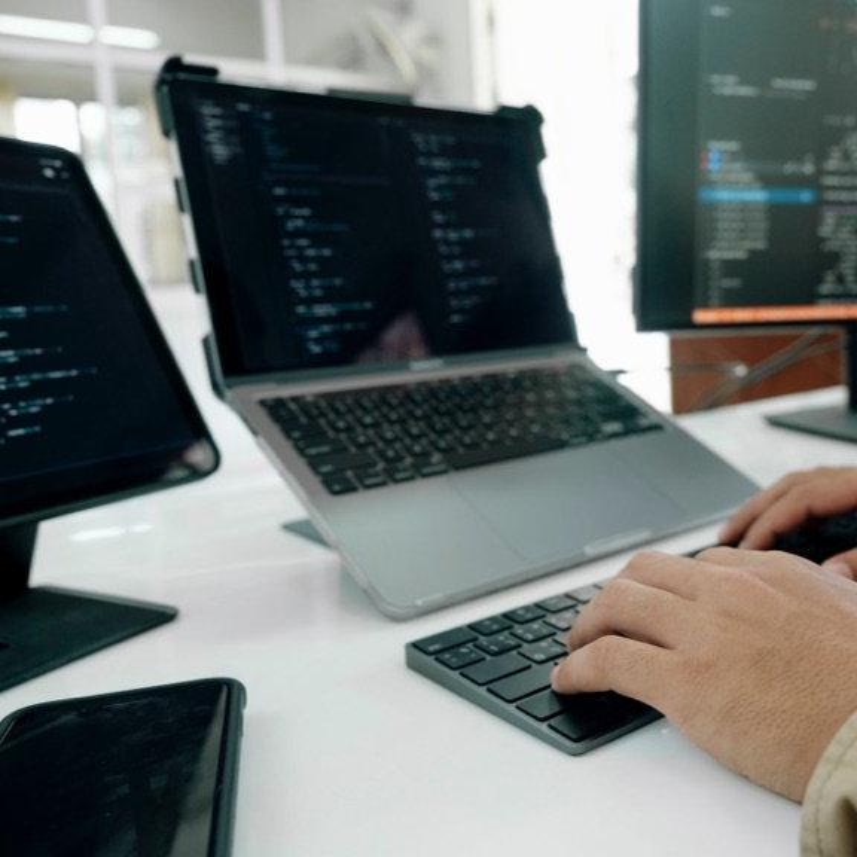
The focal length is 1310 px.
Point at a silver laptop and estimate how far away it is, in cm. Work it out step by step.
Location: (415, 341)
Opposite edges: (174, 60), (594, 555)
Apparent span = sqrt((594 - 174)**2 + (555 - 60)**2) = 649 px
Physical span ~ 41.6 cm
Distance = focal length * physical span / apparent span = 1310 * 41.6 / 649 = 84.0 cm
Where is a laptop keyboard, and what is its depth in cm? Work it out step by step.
Location: (451, 424)
Opposite edges: (290, 439), (653, 418)
Apparent span = sqrt((653 - 290)**2 + (439 - 418)**2) = 364 px
Physical span ~ 23.0 cm
Distance = focal length * physical span / apparent span = 1310 * 23.0 / 364 = 82.8 cm
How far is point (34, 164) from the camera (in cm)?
71.5
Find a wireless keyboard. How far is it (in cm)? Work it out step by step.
Location: (524, 674)
Opposite edges: (414, 642), (643, 725)
Apparent span = sqrt((643 - 414)**2 + (725 - 642)**2) = 244 px
Physical span ~ 11.5 cm
Distance = focal length * physical span / apparent span = 1310 * 11.5 / 244 = 61.7 cm
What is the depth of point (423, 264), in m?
0.901
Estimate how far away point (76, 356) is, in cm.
71.2
